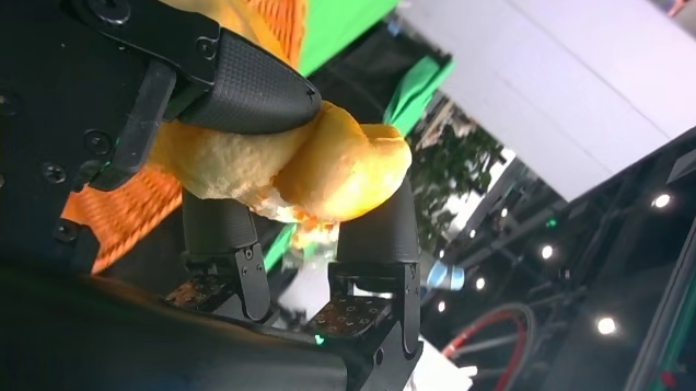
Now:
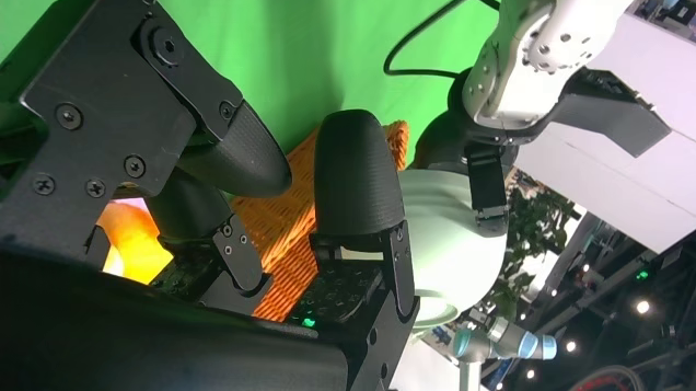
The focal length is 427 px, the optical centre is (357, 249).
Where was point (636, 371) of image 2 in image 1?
[532, 308]
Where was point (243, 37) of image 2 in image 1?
out of view
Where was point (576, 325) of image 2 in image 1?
[487, 265]
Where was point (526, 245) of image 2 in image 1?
[453, 184]
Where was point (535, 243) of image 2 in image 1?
[461, 183]
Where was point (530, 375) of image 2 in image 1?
[441, 307]
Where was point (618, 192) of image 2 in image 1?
[544, 138]
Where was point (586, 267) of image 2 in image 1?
[504, 212]
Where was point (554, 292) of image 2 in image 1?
[472, 234]
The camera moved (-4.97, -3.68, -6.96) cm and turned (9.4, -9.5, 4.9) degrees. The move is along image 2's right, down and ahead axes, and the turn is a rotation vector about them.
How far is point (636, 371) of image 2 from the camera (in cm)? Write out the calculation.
Match in image 1: (532, 308)
Lens distortion: small
Without the rotation = (532, 308) rotated by (-9.4, 9.5, -4.9) degrees = (639, 370)
Parallax in x = 639 - 636 = 3 px, too small to triangulate
Depth by eye ≈ 450.8 cm
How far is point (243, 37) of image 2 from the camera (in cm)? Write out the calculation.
Match in image 1: out of view, so can't triangulate
Depth by eye ≈ 29.8 cm
